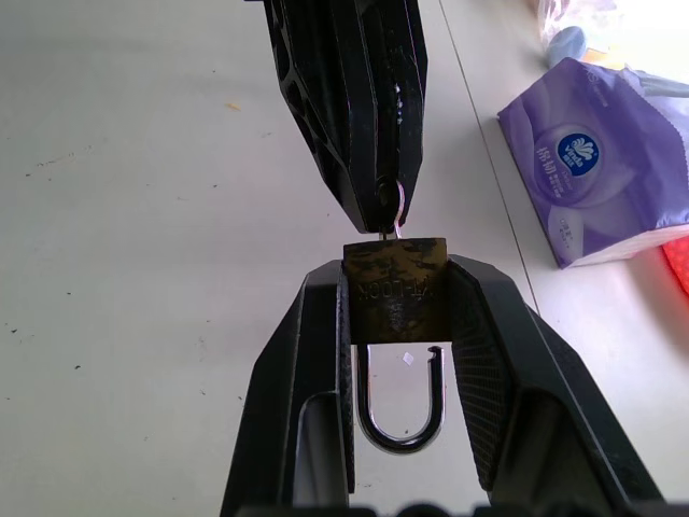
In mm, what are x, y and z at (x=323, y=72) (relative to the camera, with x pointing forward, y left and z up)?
(95, 4, 42)

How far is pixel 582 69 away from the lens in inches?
9.34

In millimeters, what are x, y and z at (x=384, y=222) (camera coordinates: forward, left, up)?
(107, -11, 9)

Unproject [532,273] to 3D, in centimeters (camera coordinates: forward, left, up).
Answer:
(25.0, -11.4, -0.9)

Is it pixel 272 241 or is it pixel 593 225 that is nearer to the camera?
pixel 272 241

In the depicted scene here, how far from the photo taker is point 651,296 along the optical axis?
286 mm

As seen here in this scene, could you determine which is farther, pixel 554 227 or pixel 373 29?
pixel 554 227

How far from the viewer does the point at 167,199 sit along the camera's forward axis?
17.5cm

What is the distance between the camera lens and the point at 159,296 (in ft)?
0.531

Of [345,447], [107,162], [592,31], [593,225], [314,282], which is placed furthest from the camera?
[592,31]

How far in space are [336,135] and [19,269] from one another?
12.4 cm

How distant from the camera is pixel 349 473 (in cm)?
6.8

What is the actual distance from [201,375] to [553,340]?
0.129 metres

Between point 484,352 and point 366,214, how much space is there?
4.8 cm

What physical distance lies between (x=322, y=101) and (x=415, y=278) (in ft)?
0.147

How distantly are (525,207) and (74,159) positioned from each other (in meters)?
0.249

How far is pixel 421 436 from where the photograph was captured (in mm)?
102

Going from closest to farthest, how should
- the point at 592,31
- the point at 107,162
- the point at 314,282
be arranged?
1. the point at 314,282
2. the point at 107,162
3. the point at 592,31

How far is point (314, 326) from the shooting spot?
0.233 feet

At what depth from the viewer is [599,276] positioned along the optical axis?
10.81 inches

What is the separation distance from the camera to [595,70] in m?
0.238

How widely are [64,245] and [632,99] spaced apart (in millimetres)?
284

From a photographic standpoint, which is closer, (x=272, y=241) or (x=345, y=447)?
(x=345, y=447)
